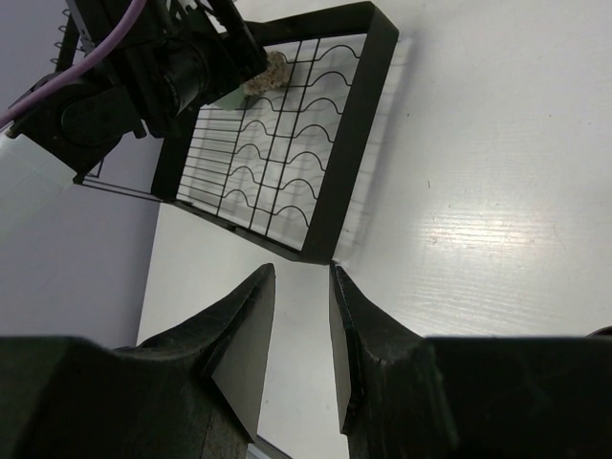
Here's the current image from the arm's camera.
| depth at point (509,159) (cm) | 33.8 |
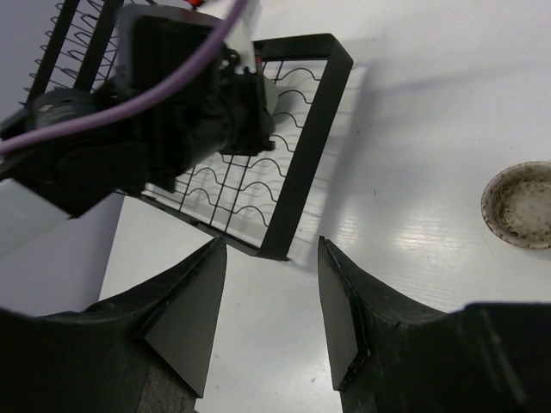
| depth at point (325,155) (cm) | 45.3 |
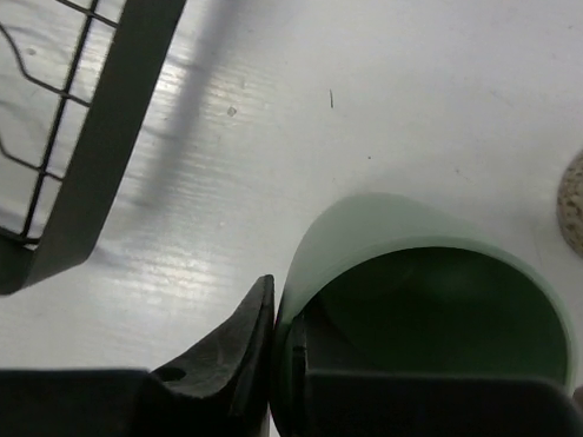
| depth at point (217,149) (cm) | 22.8 |
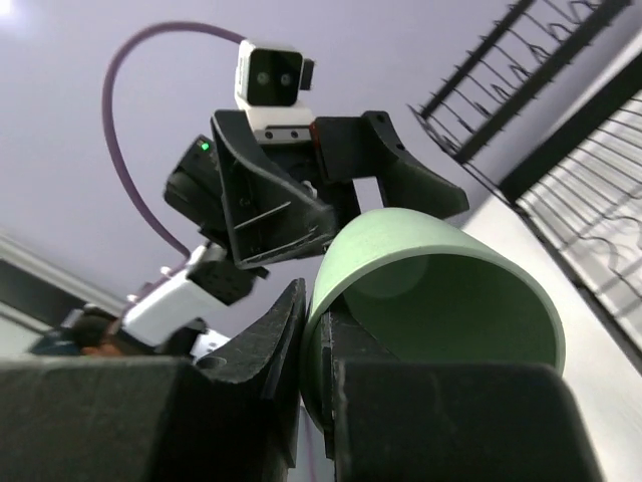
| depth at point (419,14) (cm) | 66.2 |
